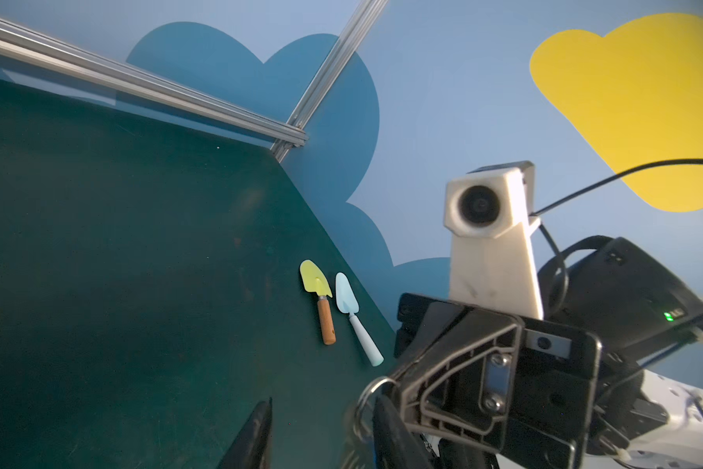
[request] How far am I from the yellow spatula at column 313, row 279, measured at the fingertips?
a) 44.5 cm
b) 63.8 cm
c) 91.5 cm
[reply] a) 44.5 cm
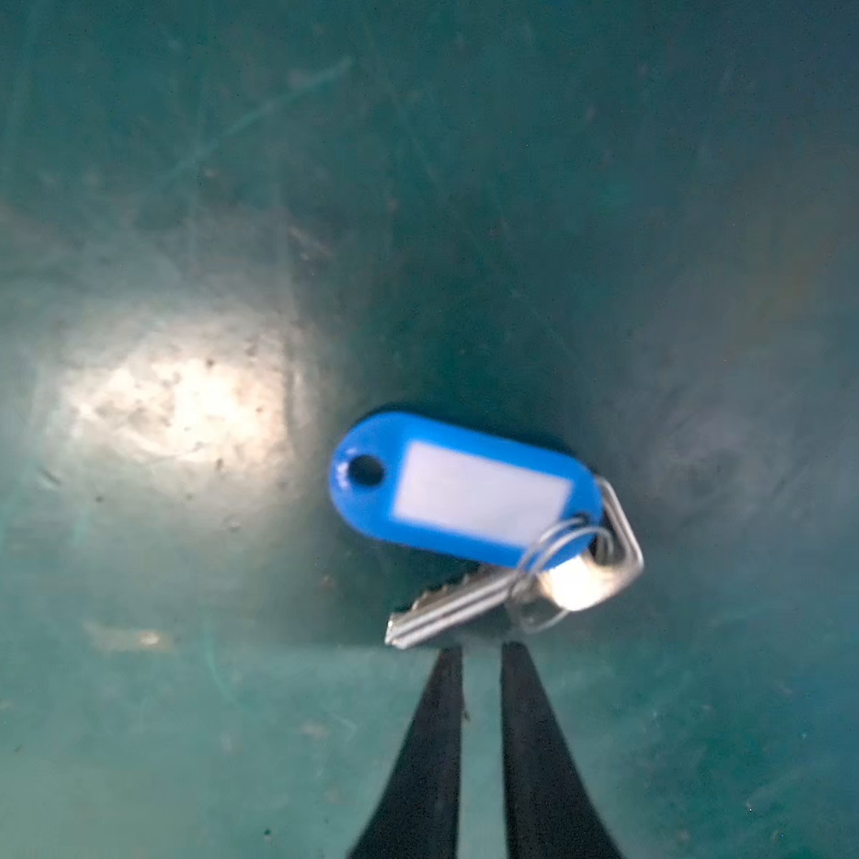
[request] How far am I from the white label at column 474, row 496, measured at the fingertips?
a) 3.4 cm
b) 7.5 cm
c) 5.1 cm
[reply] a) 3.4 cm
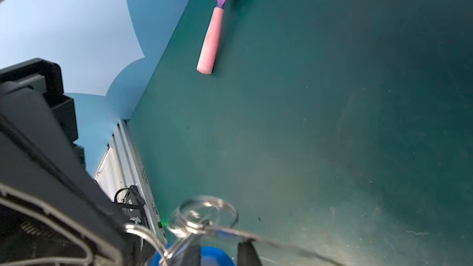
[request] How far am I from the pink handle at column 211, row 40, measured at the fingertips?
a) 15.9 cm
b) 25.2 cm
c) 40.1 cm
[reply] c) 40.1 cm
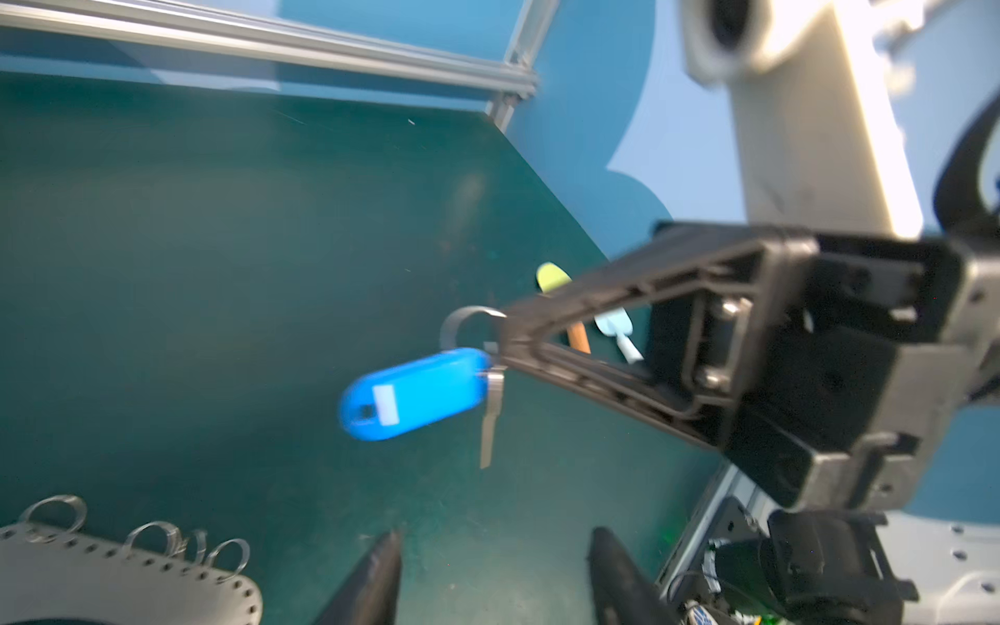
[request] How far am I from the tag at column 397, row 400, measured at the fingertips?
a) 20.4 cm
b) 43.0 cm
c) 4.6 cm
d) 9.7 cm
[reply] c) 4.6 cm
